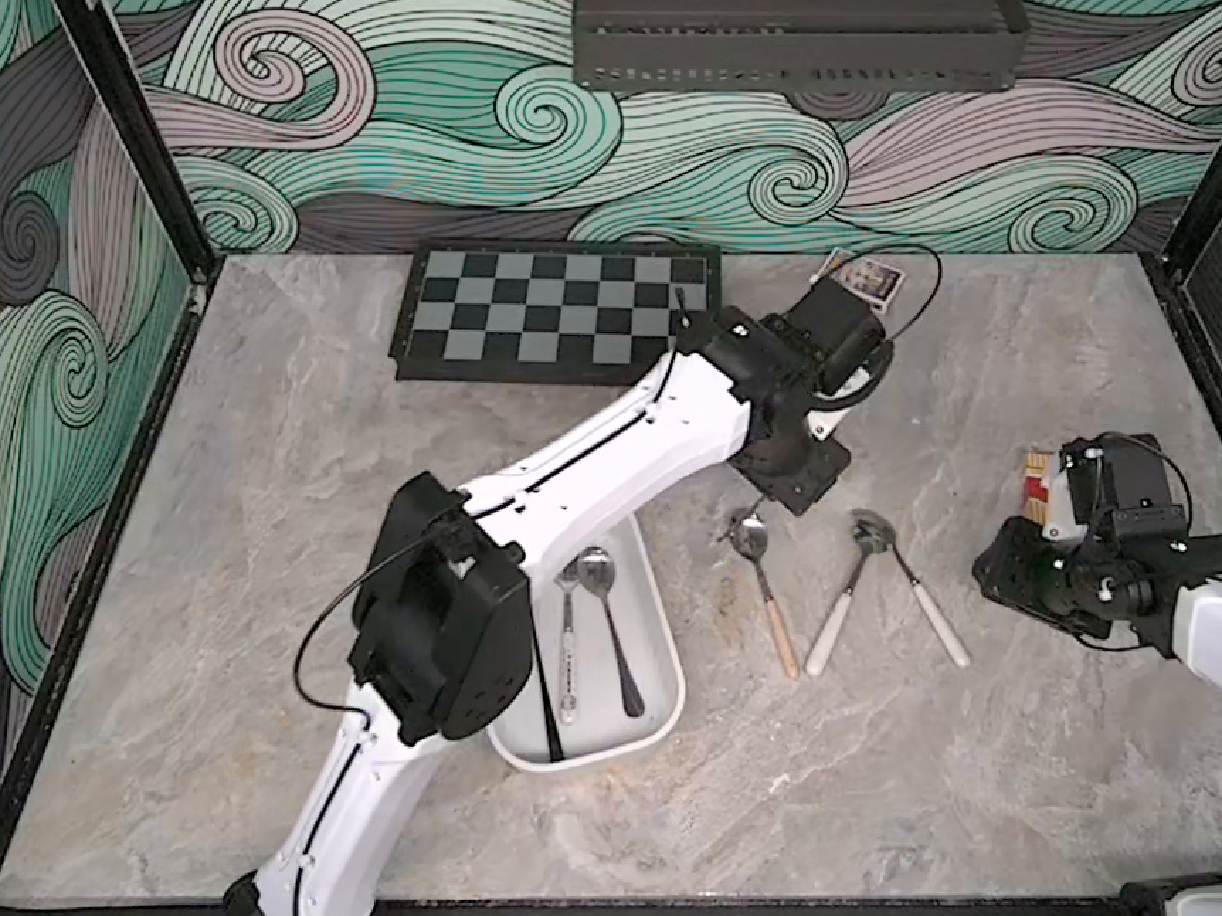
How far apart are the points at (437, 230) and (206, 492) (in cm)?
39.9
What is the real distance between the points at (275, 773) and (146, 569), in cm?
24.9
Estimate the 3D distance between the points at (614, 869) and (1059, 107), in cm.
87.4
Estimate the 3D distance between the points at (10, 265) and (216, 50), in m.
0.303
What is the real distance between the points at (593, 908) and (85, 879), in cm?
39.7
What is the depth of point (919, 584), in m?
0.956
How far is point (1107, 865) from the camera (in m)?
0.807
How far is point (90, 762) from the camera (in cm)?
86.2
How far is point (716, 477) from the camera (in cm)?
104.6
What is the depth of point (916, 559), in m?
0.984
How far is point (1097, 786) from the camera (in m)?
0.851
